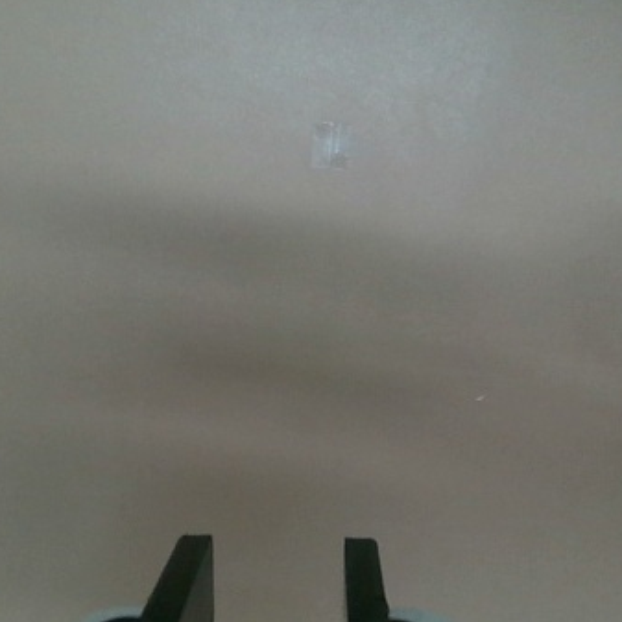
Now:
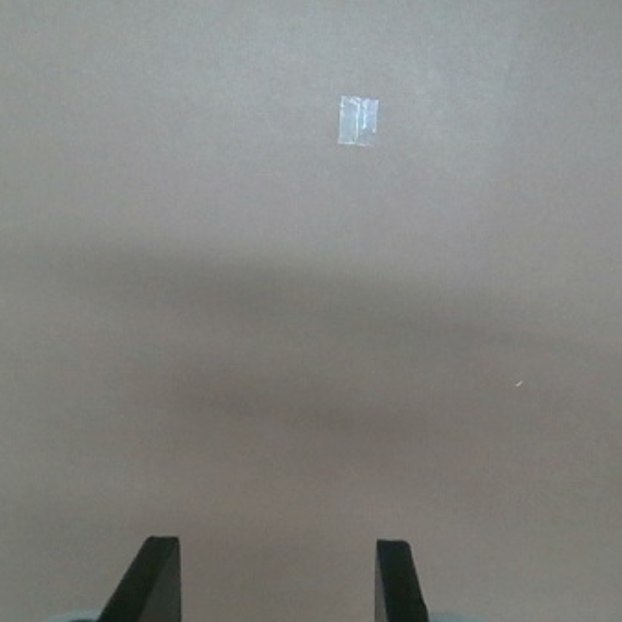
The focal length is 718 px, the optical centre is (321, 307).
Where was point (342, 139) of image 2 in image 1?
[315, 163]
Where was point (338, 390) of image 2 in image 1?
[307, 399]
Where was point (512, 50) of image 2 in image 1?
[481, 81]
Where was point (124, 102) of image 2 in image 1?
[104, 121]
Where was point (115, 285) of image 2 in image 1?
[94, 296]
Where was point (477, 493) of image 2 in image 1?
[437, 497]
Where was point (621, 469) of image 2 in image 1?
[572, 478]
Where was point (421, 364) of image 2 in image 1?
[387, 377]
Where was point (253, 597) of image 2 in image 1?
[224, 589]
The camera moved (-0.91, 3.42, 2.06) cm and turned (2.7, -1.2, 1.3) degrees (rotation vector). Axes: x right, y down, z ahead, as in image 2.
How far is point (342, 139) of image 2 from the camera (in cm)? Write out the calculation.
In image 1: (315, 163)
Lens distortion: small
With the camera's turn undone = (315, 163) rotated by (-2.7, 1.2, -1.3) degrees = (327, 198)
Disparity in y = 198 − 139 = 59 px
Pixels from centre = 198 − 307 = -109 px
Depth = (focal length × move down − pixels from centre × move ahead) ÷ disparity = (718 × 3.42 − (-109) × 2.06) ÷ 59 = (2455.56 − (-224.54)) ÷ 59 = 2680.1 ÷ 59 = 45.4 cm
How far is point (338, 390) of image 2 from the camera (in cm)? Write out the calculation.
In image 1: (307, 399)
Lens distortion: small
With the camera's turn undone = (307, 399) rotated by (-2.7, 1.2, -1.3) degrees = (324, 434)
Disparity in y = 434 − 390 = 44 px
Pixels from centre = 434 − 307 = 127 px
Depth = (focal length × move down − pixels from centre × move ahead) ÷ disparity = (718 × 3.42 − 127 × 2.06) ÷ 44 = (2455.56 − 261.62) ÷ 44 = 2193.94 ÷ 44 = 49.9 cm
